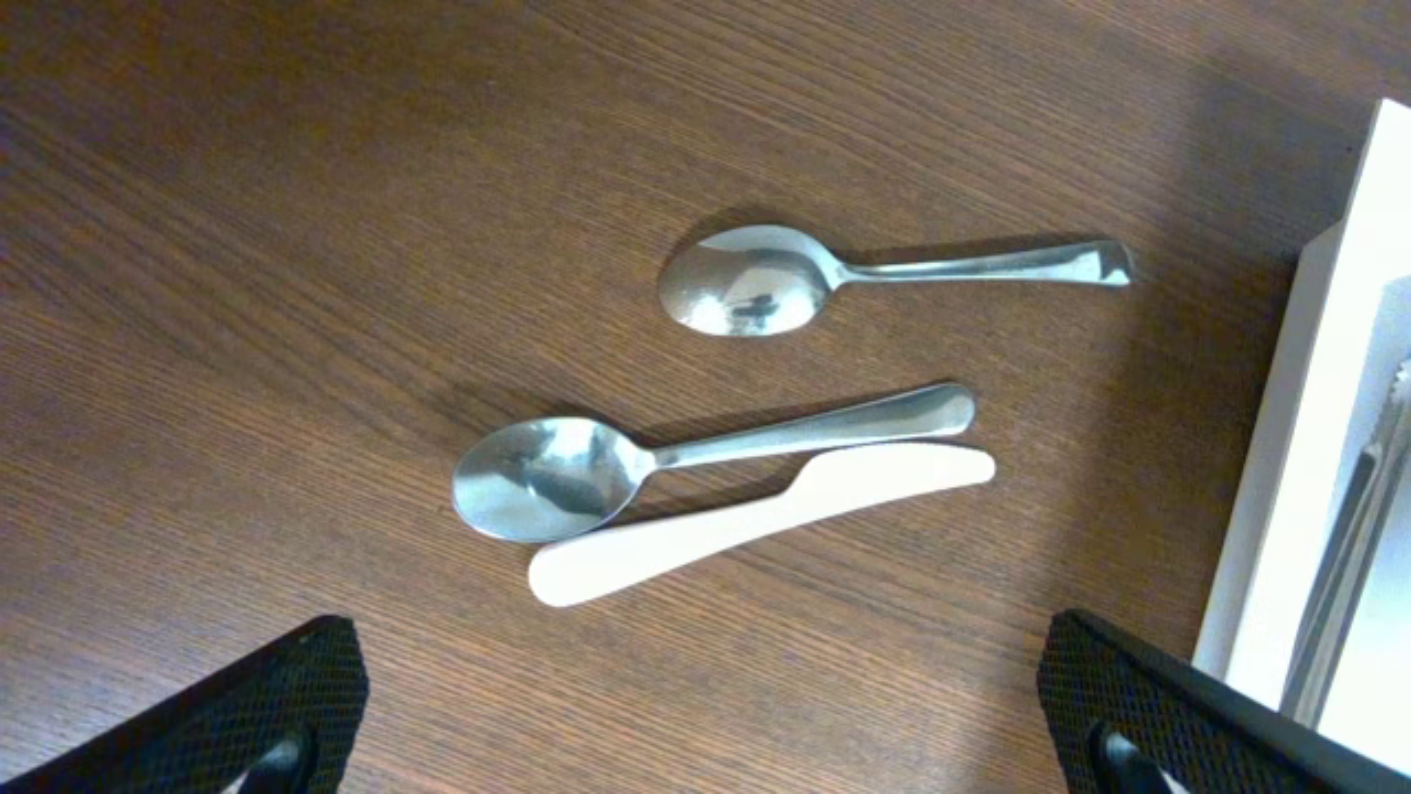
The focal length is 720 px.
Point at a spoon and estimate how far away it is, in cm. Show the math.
Position in the image: (552, 475)
Edge pixels: (453, 495), (972, 409)
Size in the image = √((972 - 453)² + (495 - 409)²) = 526 px
True size ≈ 19.1 cm
Depth = focal length × true size / size in the image = 720 × 19.1 / 526 = 26.1 cm
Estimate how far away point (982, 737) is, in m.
0.260
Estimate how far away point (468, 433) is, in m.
0.259
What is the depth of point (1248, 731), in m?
0.063
